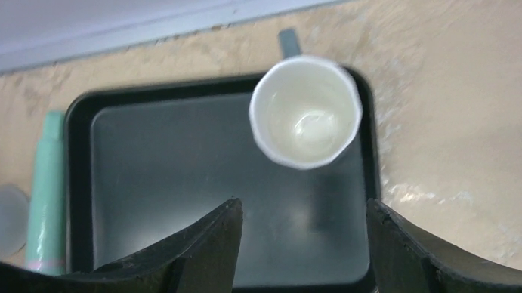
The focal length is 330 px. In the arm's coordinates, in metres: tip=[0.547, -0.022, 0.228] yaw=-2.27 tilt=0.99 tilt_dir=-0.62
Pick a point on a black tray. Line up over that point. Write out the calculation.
Black tray: pixel (165, 155)
Going straight down, the gripper lands at: (326, 222)
Gap right in the picture ≈ -0.182 m
Gap up in the picture ≈ 0.075 m
Picture right, in the arm's axes = (cos(yaw), sin(yaw)) = (cos(-2.27), sin(-2.27)) = (-0.644, -0.765)
Picture up, in the arm's axes = (-sin(yaw), cos(yaw)) = (0.765, -0.644)
Move = gap right × picture right + gap up × picture up = -0.182 × (-0.644, -0.765) + 0.075 × (0.765, -0.644) = (0.175, 0.091) m
Goal = tip + move = (0.547, -0.022) + (0.175, 0.091) = (0.722, 0.069) m
Distance to move = √(0.175² + 0.091²) = 0.197 m
Lined up before the move (within 0.02 m)? 0.197 ≥ 0.02, so no
